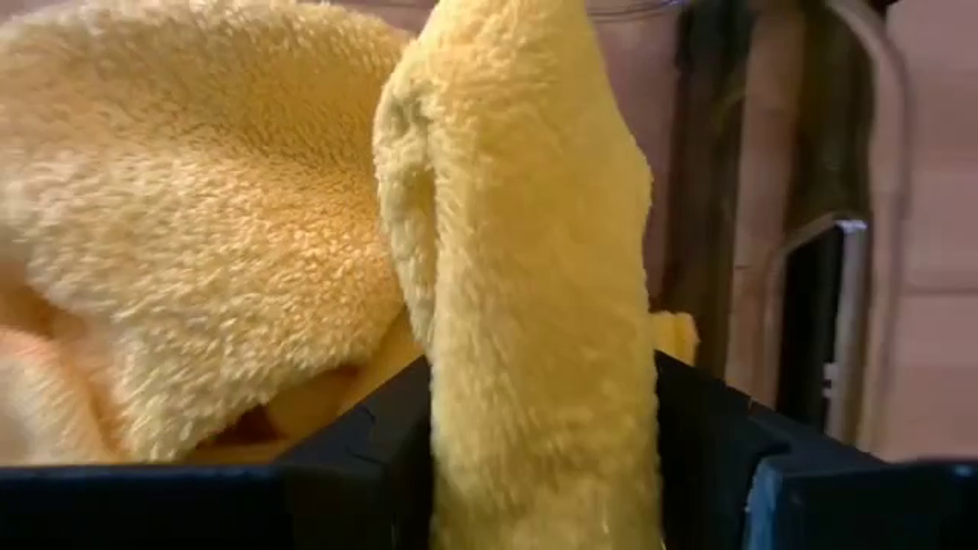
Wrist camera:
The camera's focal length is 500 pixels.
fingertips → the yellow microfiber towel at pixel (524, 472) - 1.6 inches
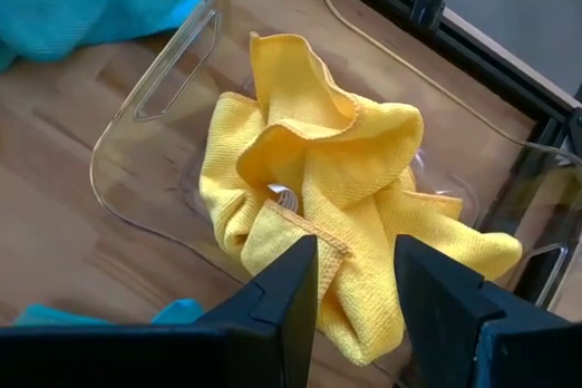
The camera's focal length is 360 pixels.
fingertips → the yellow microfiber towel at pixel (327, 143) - 4.1 inches
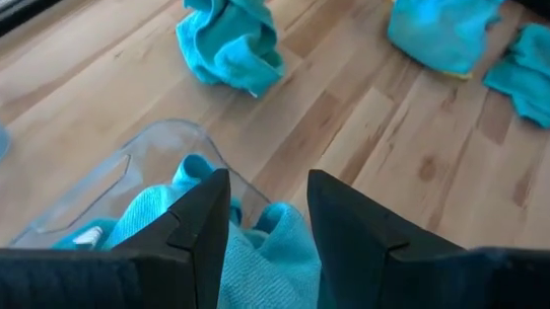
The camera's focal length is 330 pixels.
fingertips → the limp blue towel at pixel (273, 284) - 3.9 inches
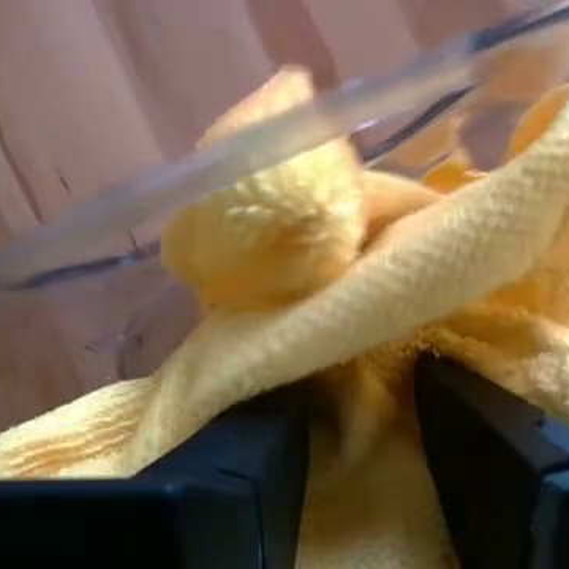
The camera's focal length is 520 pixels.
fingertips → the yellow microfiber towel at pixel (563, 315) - 1.6 inches
